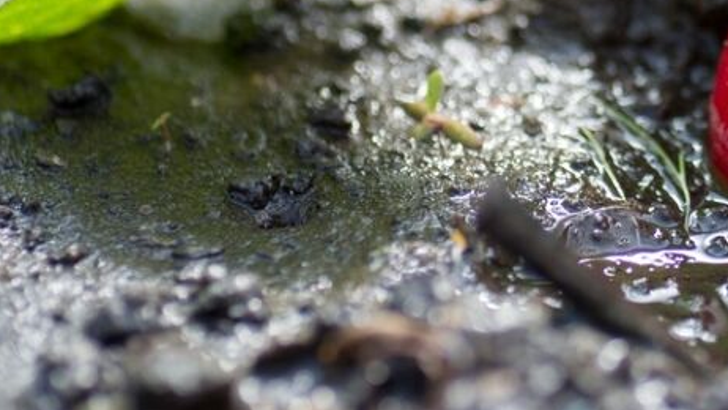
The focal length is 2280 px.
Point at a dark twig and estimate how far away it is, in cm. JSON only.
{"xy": [577, 279], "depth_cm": 19.1}
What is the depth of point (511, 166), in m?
0.218
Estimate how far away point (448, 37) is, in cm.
24.0
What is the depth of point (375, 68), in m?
0.235
